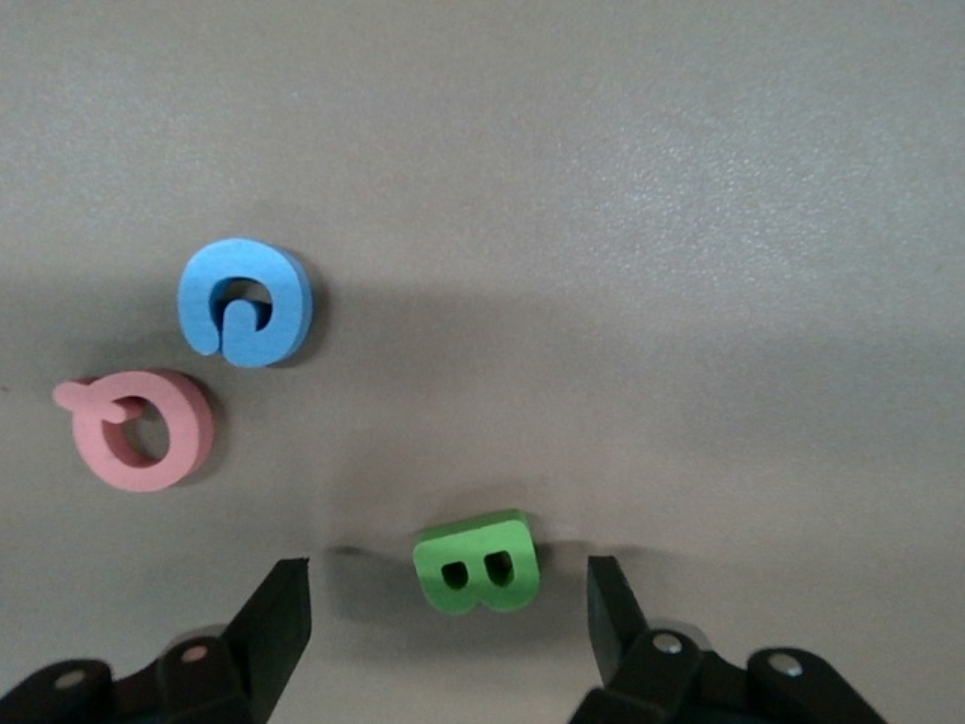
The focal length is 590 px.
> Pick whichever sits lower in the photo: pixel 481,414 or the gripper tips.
the gripper tips
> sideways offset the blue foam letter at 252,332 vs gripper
left 5 cm
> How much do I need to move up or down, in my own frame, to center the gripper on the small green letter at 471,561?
up 1 cm
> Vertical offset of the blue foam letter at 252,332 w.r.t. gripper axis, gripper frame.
up 7 cm
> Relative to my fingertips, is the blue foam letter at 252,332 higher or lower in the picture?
higher
